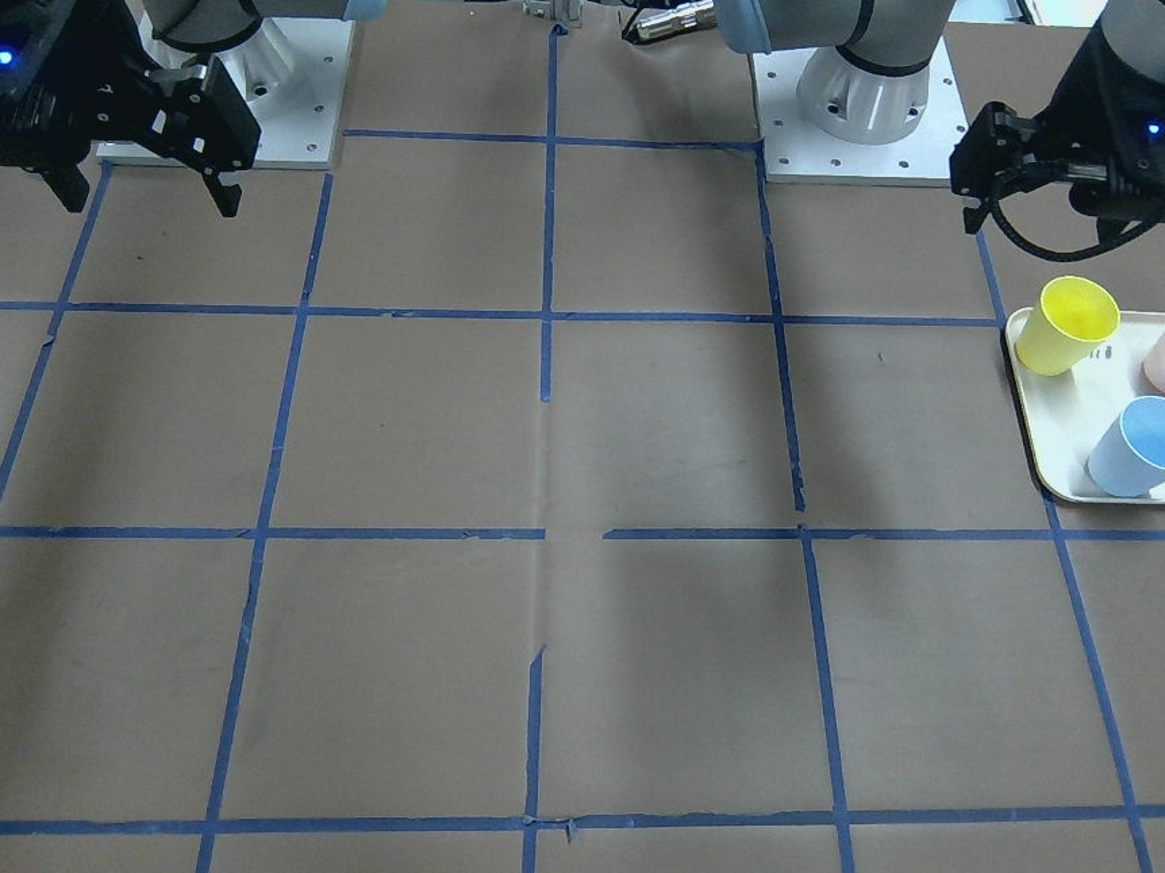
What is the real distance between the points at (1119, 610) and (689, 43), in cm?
79.5
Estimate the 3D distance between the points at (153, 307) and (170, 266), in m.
0.06
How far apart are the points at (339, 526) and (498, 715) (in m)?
0.22
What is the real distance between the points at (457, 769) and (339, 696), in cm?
11.5
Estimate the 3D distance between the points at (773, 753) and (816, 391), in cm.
35.0
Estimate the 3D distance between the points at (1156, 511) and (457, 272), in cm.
72.6
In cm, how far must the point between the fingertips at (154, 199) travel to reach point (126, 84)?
10.6
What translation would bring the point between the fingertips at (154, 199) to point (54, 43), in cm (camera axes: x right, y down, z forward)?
2.4, -4.1, -14.0
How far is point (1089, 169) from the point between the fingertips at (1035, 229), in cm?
17.8
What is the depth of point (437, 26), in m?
1.17
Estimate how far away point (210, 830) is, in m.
0.72
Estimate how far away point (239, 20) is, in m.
0.99
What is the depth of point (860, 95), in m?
1.06
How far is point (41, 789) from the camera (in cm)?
72.3
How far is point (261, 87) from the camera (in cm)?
105.2
